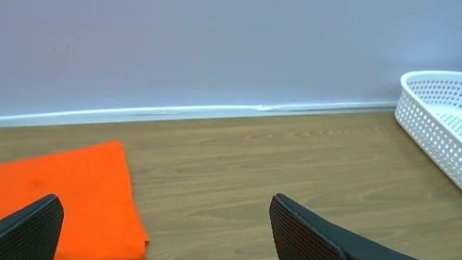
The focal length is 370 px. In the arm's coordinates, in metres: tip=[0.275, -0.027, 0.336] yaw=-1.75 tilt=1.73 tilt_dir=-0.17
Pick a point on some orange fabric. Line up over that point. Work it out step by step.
Orange fabric: pixel (103, 236)
Where the gripper would land: below the picture
Gap right in the picture: about -0.073 m
Gap up in the picture: about 0.204 m
Picture right, in the arm's axes = (cos(yaw), sin(yaw)) = (cos(-1.75), sin(-1.75)) = (-0.178, -0.984)
Picture up, in the arm's axes = (-sin(yaw), cos(yaw)) = (0.984, -0.178)
Move = gap right * picture right + gap up * picture up = -0.073 * (-0.178, -0.984) + 0.204 * (0.984, -0.178) = (0.214, 0.036) m
New position = tip + move = (0.275, -0.027) + (0.214, 0.036) = (0.489, 0.009) m
Distance to move = sqrt(0.214^2 + 0.036^2) = 0.217 m
Already lined up (within 0.02 m)? 0.217 >= 0.02, so no
